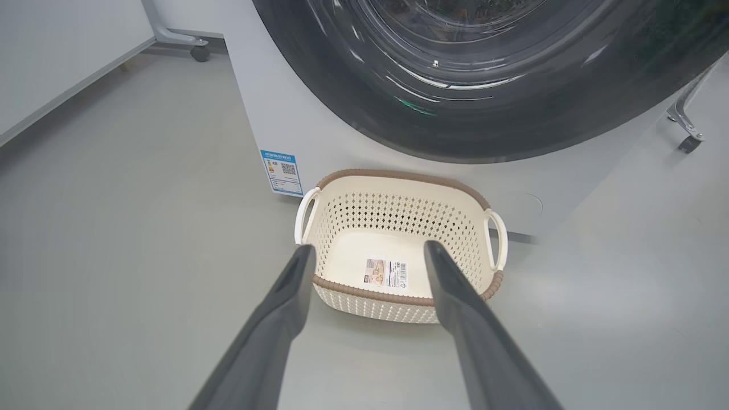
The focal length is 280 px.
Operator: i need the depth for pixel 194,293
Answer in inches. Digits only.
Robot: 17.0
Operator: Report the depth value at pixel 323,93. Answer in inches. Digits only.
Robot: 14.6
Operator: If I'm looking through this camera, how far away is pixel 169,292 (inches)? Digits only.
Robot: 16.6
